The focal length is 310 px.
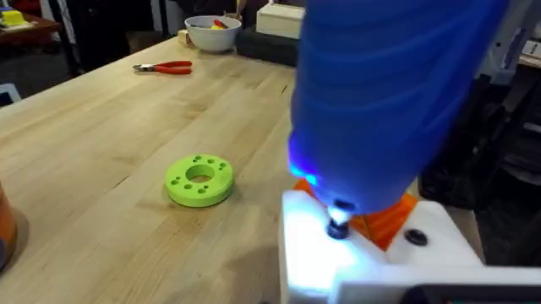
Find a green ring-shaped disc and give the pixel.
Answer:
(200, 179)

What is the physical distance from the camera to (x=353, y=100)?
0.322 ft

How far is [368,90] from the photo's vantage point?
95 millimetres

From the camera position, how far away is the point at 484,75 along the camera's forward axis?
0.38 metres

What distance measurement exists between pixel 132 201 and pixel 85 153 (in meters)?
0.14

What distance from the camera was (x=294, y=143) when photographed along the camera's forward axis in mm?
101

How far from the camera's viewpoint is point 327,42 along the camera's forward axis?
9.3cm

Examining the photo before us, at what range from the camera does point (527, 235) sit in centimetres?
26.9

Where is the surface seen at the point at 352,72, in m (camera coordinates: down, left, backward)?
(-0.025, -0.025, -0.093)

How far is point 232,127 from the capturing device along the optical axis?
540 millimetres

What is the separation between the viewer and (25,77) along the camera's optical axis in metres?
2.67

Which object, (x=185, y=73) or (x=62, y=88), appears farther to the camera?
(x=185, y=73)

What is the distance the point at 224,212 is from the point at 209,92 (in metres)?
0.34

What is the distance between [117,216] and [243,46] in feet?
1.99

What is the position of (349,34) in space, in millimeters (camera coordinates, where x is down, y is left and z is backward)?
(-35, -23, -88)

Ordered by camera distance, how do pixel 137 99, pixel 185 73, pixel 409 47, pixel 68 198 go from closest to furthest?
pixel 409 47 < pixel 68 198 < pixel 137 99 < pixel 185 73

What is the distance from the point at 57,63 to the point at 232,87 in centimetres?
306.1

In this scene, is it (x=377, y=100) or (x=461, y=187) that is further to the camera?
(x=461, y=187)
